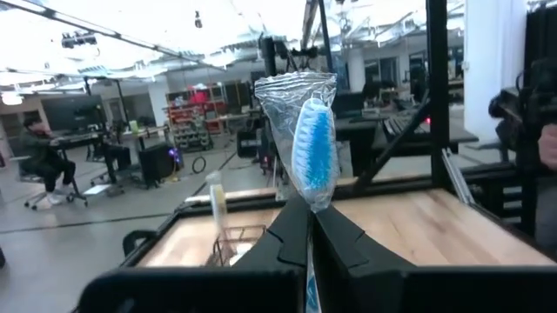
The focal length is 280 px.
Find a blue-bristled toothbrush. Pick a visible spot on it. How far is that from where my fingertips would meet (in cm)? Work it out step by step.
Where the fingertips would meet: pixel (307, 208), depth: about 11.0 cm
Blue-bristled toothbrush: pixel (314, 147), depth: about 10.4 cm
Forward = object depth - fingertip depth = 10.4 - 11.0 = -0.6 cm
Right of the fingertips: about 0.2 cm
Down from the fingertips: about -2.3 cm
Straight-line distance = sqrt(forward^2 + right^2 + down^2) = sqrt((-0.6)^2 + 0.2^2 + (-2.3)^2) = 2.4 cm
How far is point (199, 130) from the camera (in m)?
4.679
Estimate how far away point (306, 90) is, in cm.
11.5
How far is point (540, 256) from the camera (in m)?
0.483
